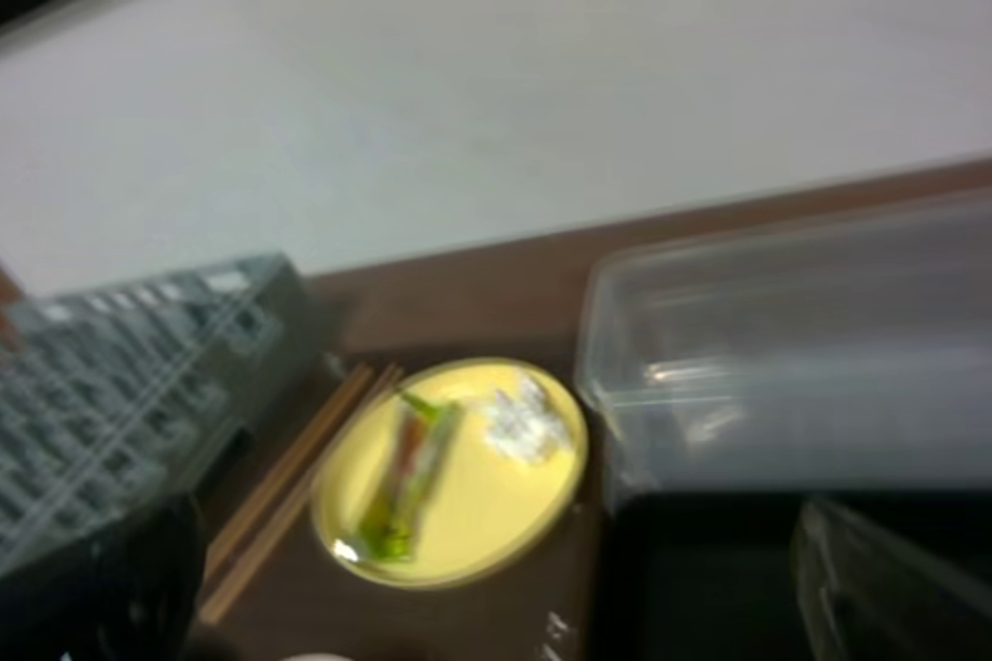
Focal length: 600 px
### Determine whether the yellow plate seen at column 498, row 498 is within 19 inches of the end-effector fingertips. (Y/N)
Y

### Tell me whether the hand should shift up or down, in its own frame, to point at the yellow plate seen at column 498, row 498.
down

